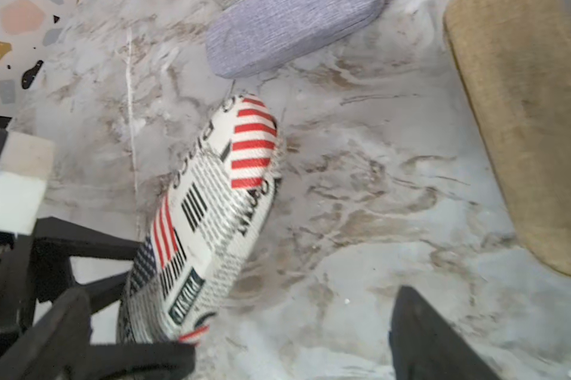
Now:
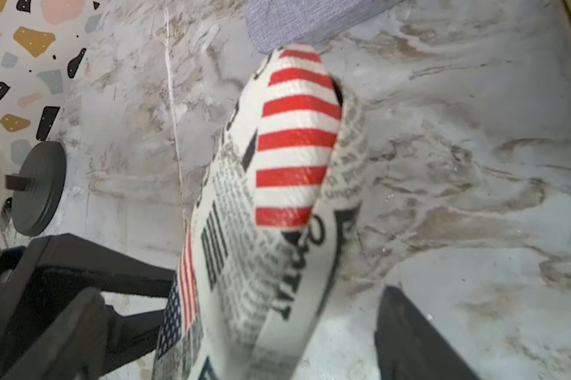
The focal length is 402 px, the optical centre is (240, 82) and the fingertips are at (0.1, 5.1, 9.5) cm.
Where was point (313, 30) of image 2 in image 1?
[264, 58]
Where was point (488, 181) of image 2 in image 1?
[396, 189]
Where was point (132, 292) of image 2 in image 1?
[107, 256]
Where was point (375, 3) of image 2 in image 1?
[316, 40]
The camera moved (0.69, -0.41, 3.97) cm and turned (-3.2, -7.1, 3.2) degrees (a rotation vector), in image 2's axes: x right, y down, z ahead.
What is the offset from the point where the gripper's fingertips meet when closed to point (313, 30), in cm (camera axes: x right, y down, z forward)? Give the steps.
In image 1: (264, 58)
Lens distortion: small
Corrected for the turn = (264, 58) rotated by (3.2, 7.1, -3.2) degrees = (313, 32)
Shift in y = 32 - 30 = 2 px, too small to triangulate
Estimated depth ≈ 28.1 cm
Right of the camera ≈ 5.2 cm
Down from the camera ≈ -3.4 cm
From the fingertips = (right, down, depth) - fingertips = (5.2, -3.4, 28.1) - (0.1, 5.1, 9.5) = (5.1, -8.5, 18.6) cm
If I closed now, would that point be between the fingertips? no
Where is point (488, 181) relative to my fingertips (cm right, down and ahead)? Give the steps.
In image 1: (396, 189)
Lens distortion: small
Corrected for the turn = (396, 189) rotated by (3.2, 7.1, -3.2) degrees = (460, 160)
Shift in x = 460 - 488 = -28 px
Pixels from centre = 460 - 240 = 220 px
Depth = (focal length · move right - pixels from centre · move ahead) / shift = (402 · 0.69 - 220 · 3.97) / (-28) = (277.38 - 873.4) / (-28) = -596.02 / (-28) = 21.3 cm
Right of the camera ≈ 13.2 cm
Down from the camera ≈ 4.9 cm
From the fingertips = (right, down, depth) - fingertips = (13.2, 4.9, 21.3) - (0.1, 5.1, 9.5) = (13.1, -0.2, 11.8) cm
If I closed now, would that point be between the fingertips? no
